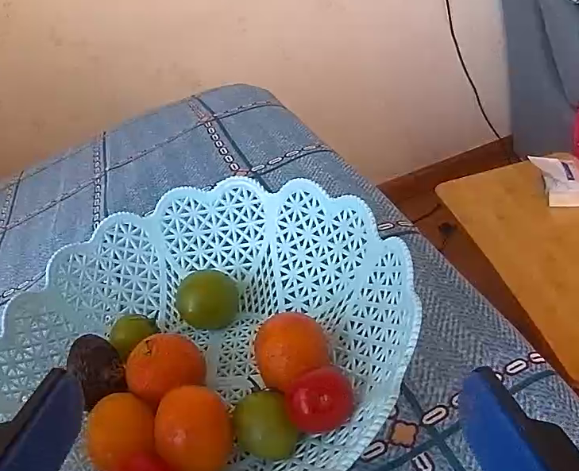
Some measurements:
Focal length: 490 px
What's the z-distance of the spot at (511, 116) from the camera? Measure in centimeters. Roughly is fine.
That's 147 centimeters.
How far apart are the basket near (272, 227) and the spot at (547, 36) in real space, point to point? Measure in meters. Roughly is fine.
It comes to 1.27 meters.
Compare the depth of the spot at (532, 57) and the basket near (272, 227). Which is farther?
The more distant is the spot at (532, 57).
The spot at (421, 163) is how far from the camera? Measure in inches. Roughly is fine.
59 inches.
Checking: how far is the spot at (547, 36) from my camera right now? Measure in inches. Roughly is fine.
It's roughly 45 inches from the lens.
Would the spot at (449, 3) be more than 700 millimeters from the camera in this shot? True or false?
true
